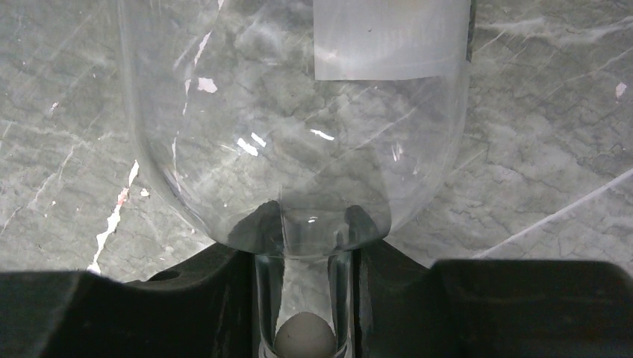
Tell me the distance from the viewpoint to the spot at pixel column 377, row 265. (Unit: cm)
8.2
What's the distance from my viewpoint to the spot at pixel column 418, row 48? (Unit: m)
0.133
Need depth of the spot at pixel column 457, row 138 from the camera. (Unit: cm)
14.0
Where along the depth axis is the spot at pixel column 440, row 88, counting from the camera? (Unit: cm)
13.6
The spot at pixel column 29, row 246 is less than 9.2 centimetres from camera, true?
nope
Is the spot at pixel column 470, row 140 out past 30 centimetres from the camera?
nope
